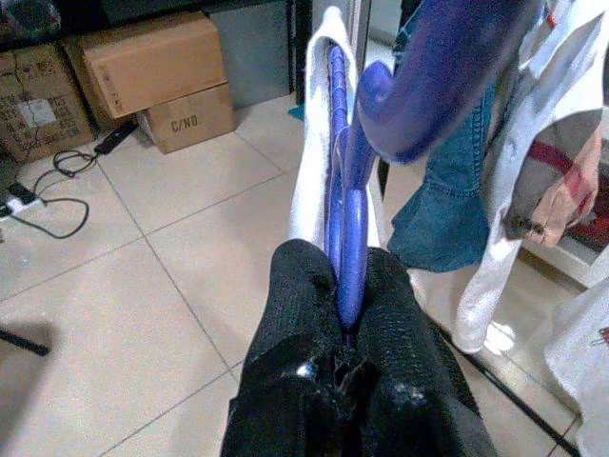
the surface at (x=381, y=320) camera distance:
6.7 centimeters
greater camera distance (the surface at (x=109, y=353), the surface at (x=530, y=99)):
the surface at (x=109, y=353)
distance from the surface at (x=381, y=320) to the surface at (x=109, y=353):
100.1 centimeters
